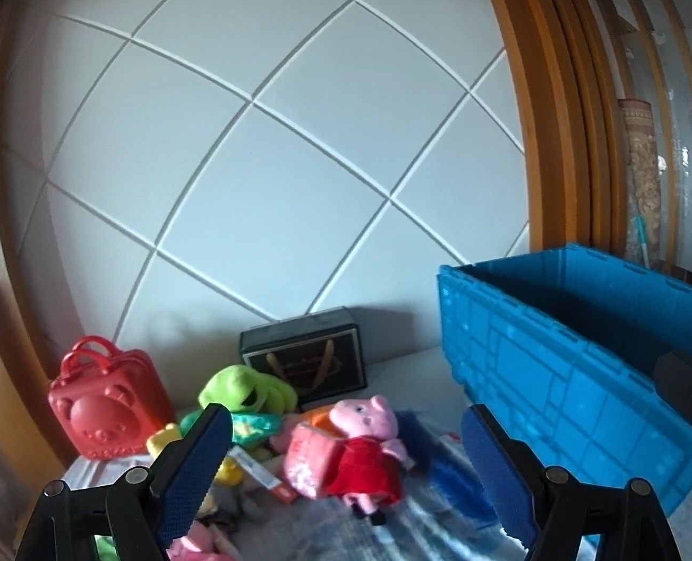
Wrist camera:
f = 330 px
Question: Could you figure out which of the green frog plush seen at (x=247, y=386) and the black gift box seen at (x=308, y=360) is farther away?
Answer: The black gift box

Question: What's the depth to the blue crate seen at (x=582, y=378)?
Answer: Approximately 0.278 m

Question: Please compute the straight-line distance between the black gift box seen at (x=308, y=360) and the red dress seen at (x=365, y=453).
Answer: Approximately 0.302 m

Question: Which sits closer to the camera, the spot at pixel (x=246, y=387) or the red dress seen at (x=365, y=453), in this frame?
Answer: The red dress seen at (x=365, y=453)

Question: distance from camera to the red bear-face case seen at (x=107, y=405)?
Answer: Approximately 0.526 m

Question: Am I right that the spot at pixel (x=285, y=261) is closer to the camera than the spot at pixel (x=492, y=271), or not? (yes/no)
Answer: No

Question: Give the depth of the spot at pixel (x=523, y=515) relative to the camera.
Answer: Approximately 0.057 m

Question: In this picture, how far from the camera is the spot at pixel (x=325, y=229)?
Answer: Approximately 0.805 m

